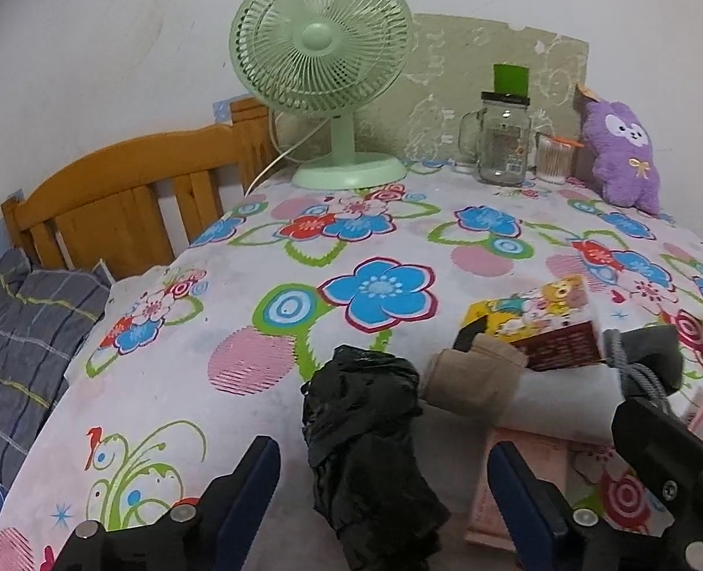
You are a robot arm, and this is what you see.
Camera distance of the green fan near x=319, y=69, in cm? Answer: The camera is 36.6 cm from the green fan near x=319, y=69.
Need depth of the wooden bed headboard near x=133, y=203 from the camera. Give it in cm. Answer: It's 69.8 cm away.
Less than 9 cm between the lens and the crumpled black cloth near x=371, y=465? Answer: no
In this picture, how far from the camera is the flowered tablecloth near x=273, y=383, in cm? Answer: Around 18.9 cm.
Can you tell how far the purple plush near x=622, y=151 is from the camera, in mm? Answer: It's 429 mm away.
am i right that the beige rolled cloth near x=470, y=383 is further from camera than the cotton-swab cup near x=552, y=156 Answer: no
